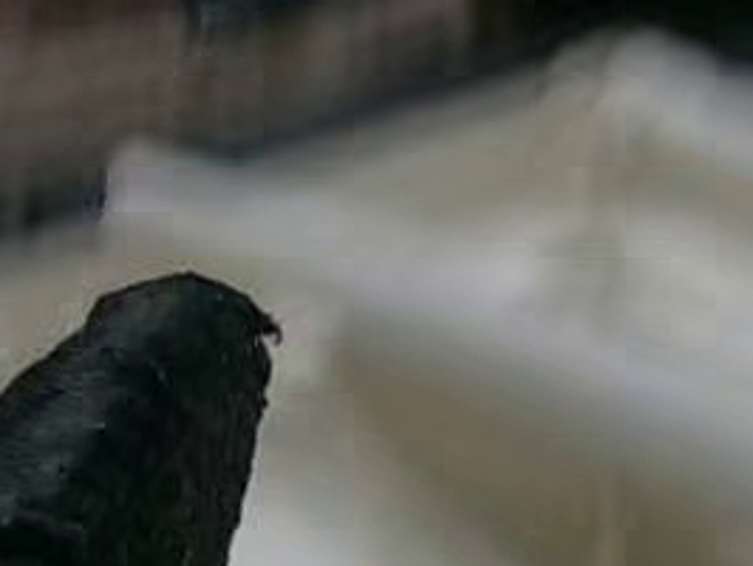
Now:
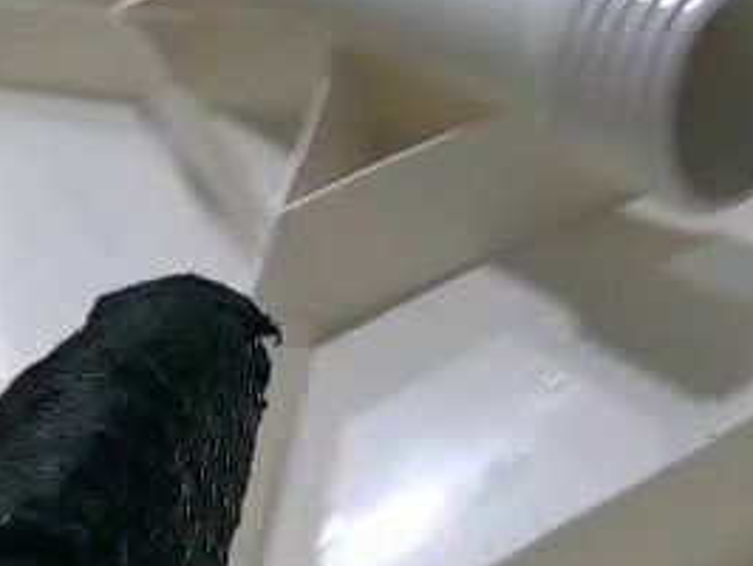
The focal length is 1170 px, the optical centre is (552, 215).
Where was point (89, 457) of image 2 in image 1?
on the gripper
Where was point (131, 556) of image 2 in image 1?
on the gripper
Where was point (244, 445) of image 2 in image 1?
on the gripper
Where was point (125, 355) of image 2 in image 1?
on the gripper
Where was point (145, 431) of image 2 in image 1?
on the gripper
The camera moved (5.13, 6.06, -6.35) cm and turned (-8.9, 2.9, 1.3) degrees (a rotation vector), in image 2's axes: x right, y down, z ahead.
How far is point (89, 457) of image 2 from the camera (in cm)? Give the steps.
Match in image 1: it moves with the camera, so can't triangulate
Depth ≈ 6.8 cm
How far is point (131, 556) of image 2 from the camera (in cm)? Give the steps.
Match in image 1: it moves with the camera, so can't triangulate
Depth ≈ 6.8 cm
